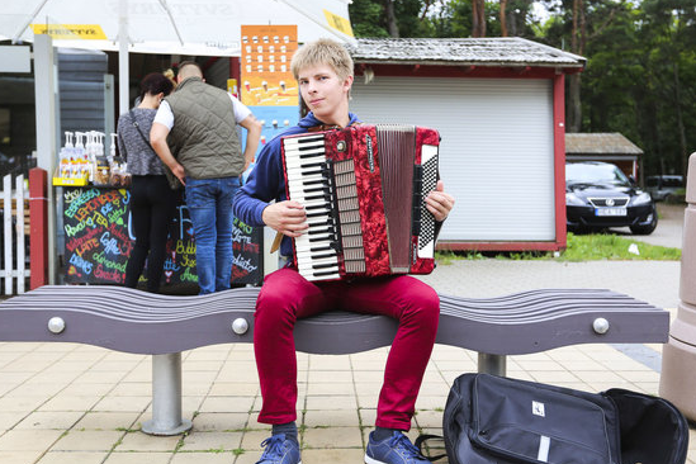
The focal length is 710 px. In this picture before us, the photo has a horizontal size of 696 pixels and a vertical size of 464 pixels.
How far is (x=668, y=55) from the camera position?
33.6 metres

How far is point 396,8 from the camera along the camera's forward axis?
25.7 metres

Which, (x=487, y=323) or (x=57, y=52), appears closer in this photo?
(x=487, y=323)

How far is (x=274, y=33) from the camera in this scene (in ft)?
22.2

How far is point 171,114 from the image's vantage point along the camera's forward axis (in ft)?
18.1

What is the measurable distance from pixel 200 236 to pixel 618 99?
125 ft

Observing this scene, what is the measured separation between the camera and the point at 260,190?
3.22 meters

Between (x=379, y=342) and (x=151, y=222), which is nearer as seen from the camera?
(x=379, y=342)

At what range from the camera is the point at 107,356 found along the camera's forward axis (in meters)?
4.71

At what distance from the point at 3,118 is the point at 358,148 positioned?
392 inches

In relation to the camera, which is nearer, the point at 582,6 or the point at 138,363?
the point at 138,363

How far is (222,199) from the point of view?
584cm

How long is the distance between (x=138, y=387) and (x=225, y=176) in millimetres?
2162

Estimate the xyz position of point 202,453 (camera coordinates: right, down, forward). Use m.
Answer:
(-0.62, 0.94, 3.02)

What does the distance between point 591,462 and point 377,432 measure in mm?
826

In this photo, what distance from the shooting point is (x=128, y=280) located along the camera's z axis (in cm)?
580

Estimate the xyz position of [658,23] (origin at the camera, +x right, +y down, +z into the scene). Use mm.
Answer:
(13549, -9096, 31030)

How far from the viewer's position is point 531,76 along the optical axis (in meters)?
11.2

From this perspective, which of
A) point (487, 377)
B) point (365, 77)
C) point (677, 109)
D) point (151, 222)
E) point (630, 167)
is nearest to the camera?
point (487, 377)

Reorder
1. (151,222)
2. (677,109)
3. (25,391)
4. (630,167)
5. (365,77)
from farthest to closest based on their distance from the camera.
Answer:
1. (677,109)
2. (630,167)
3. (365,77)
4. (151,222)
5. (25,391)

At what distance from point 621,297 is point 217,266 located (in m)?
3.65

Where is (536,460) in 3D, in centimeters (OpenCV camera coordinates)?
(68, 82, 253)

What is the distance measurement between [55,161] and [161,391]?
4.17m
